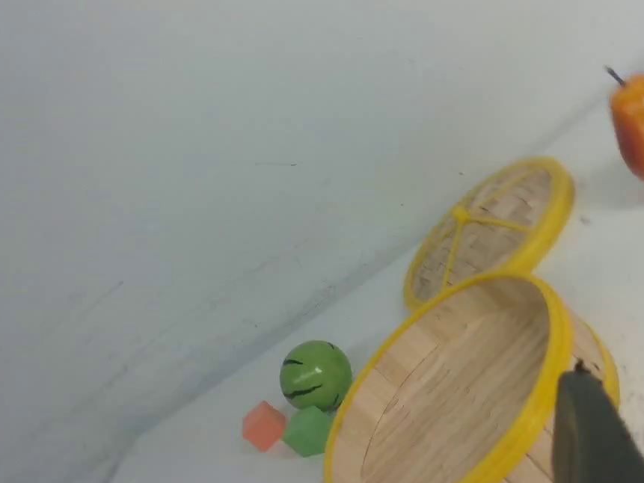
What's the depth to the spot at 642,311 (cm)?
48.7
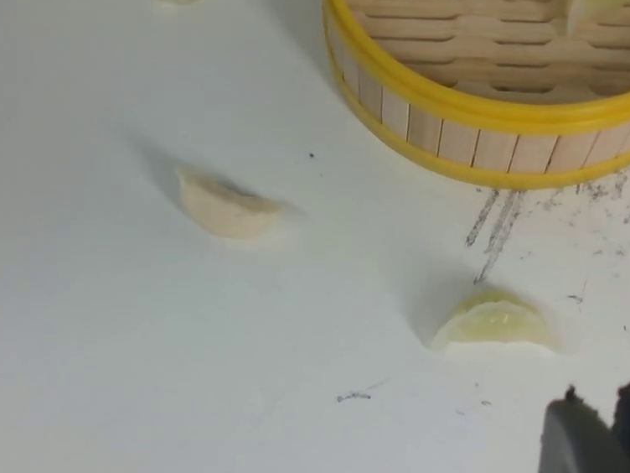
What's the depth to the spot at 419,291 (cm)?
39.8
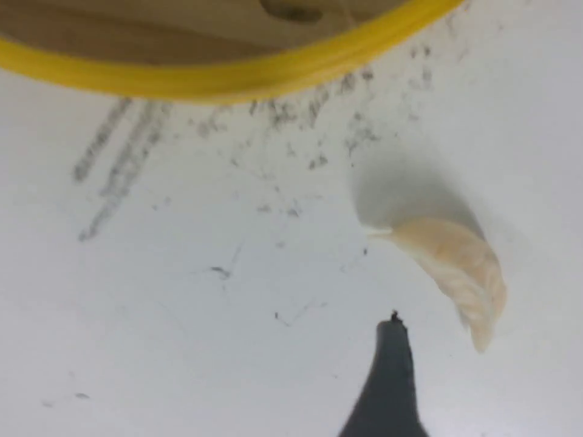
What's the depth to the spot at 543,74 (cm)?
19.2
